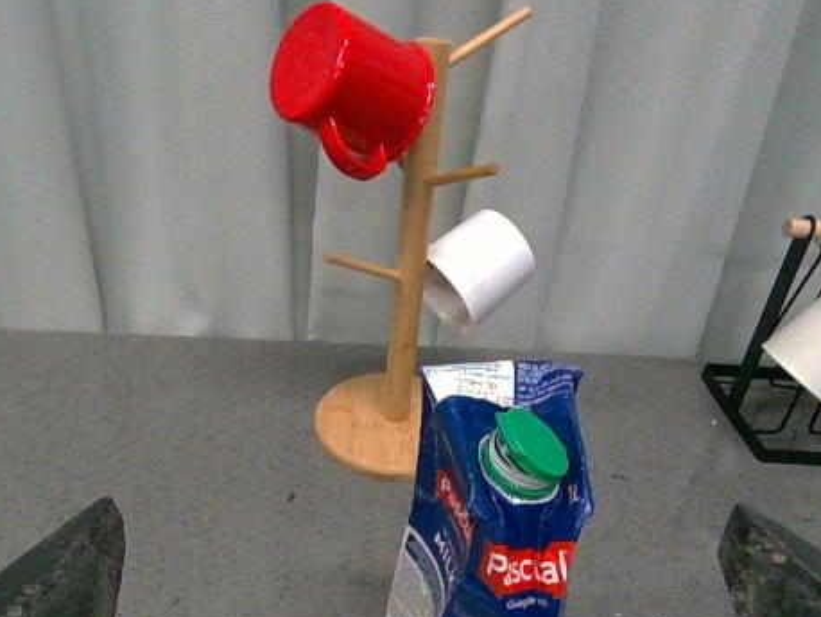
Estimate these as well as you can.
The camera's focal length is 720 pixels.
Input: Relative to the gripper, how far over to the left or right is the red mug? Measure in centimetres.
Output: 1.1 cm to the left
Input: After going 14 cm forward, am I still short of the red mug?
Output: yes
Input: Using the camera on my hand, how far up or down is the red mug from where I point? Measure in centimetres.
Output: 2.1 cm up
